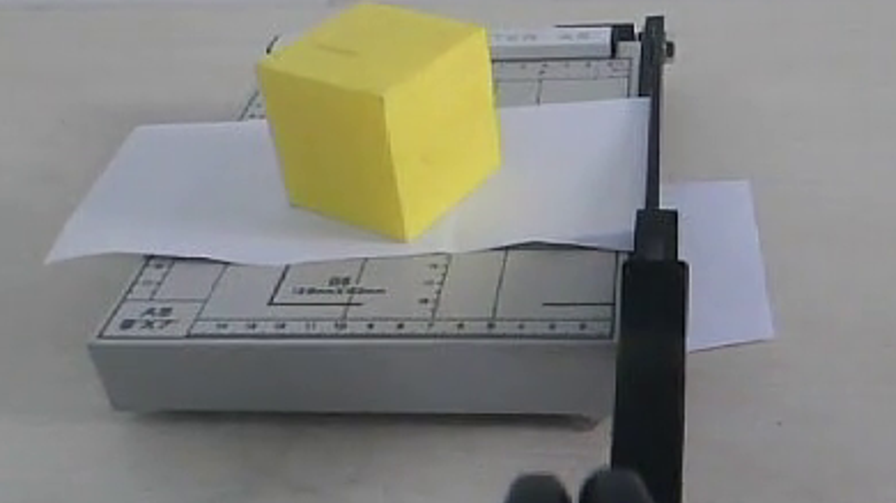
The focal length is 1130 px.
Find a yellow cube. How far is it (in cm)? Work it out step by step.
Location: (380, 118)
Endpoints: (274, 136), (497, 108)
Size in the image = √((497 − 274)² + (136 − 108)²) = 225 px
True size ≈ 8.2 cm
Depth = focal length × true size ÷ size in the image = 1130 × 8.2 ÷ 225 = 41.2 cm
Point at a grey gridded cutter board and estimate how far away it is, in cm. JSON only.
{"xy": [352, 331], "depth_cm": 36.8}
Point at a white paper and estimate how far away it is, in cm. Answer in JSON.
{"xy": [166, 203], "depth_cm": 43.8}
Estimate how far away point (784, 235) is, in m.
0.460
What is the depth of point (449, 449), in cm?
37.4
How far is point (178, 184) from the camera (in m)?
0.450
